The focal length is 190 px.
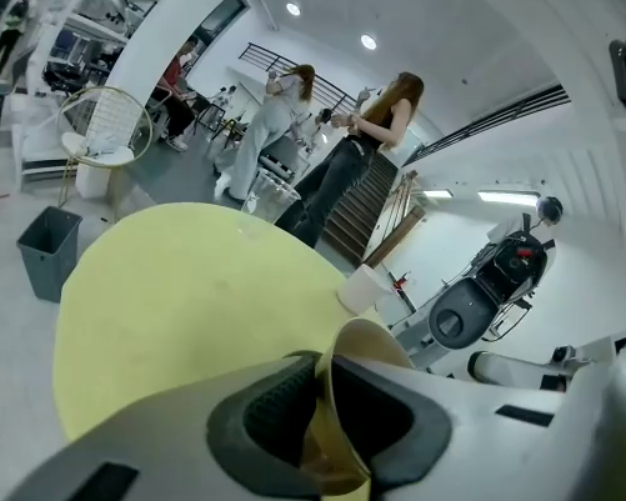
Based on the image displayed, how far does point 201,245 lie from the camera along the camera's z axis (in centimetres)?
26.1

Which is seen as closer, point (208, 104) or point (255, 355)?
point (255, 355)

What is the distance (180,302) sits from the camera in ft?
0.55

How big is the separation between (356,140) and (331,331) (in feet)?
3.61

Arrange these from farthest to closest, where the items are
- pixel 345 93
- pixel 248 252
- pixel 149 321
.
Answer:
pixel 345 93, pixel 248 252, pixel 149 321

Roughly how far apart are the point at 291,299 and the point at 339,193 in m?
0.95

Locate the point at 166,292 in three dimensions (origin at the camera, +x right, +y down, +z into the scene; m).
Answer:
(-0.151, 0.041, 0.165)

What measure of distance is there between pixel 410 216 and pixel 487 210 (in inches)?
73.17

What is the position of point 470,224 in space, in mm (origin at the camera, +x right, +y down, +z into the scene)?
(2936, -544, 2902)

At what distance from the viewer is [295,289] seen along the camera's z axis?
1.109 feet

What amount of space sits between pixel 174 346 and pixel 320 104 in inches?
285.47

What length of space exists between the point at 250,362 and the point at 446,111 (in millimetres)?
7293

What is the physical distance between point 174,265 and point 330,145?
8.596 feet

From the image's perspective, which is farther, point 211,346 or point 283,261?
point 283,261

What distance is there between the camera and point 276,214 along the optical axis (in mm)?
365

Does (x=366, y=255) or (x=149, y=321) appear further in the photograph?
(x=366, y=255)

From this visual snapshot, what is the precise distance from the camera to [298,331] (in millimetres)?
252

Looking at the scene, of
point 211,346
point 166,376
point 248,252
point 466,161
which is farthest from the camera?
point 466,161

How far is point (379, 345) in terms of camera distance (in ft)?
0.46

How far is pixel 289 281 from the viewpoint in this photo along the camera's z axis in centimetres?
34.6

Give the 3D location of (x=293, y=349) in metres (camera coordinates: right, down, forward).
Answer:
(-0.026, 0.124, 0.219)

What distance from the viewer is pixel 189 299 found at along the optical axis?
179 mm

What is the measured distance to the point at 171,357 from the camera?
4.67 inches
